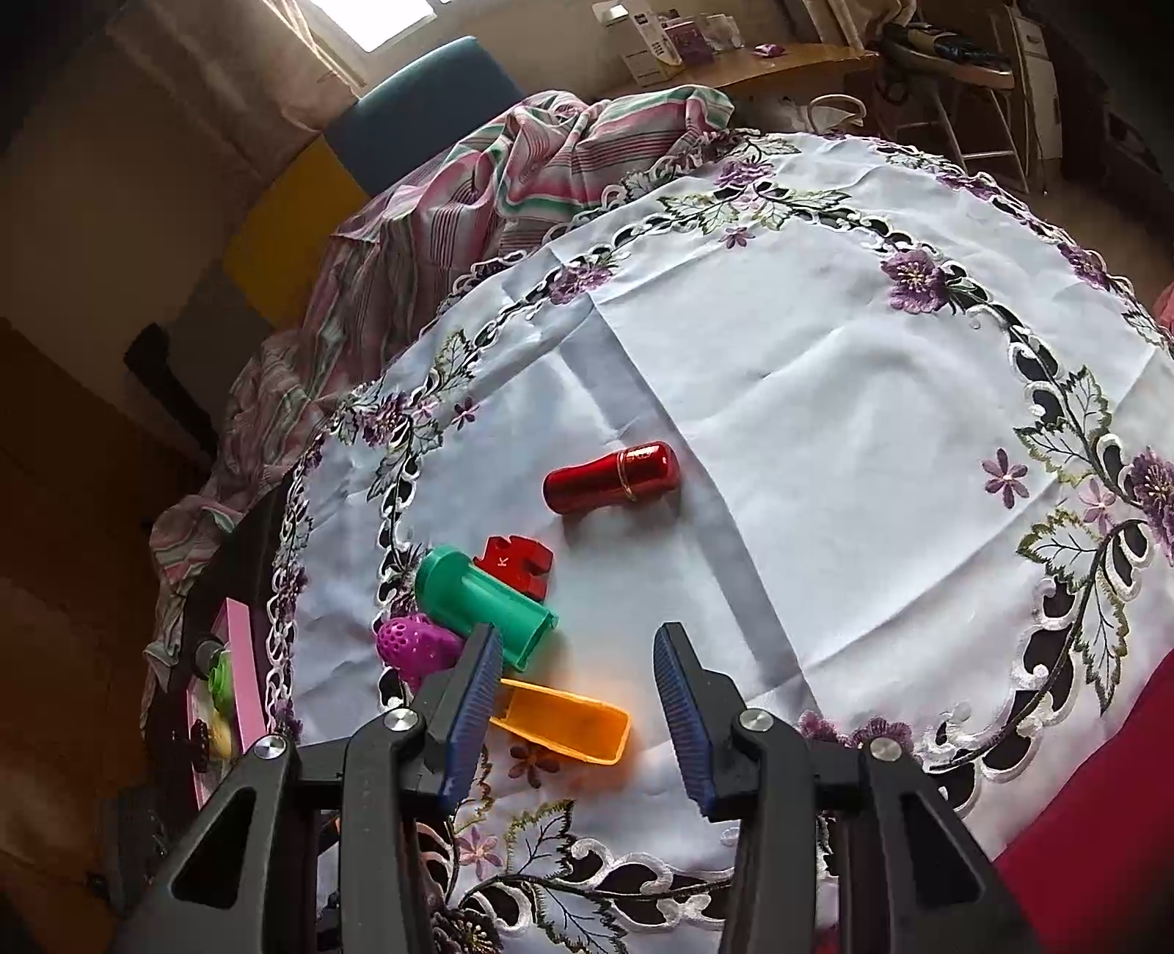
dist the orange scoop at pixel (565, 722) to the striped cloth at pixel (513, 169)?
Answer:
That's roughly 0.541 meters.
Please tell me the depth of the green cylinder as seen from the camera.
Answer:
Around 0.207 meters.
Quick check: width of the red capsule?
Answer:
Approximately 0.027 meters.
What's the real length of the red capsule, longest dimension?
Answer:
Looks like 0.075 meters.
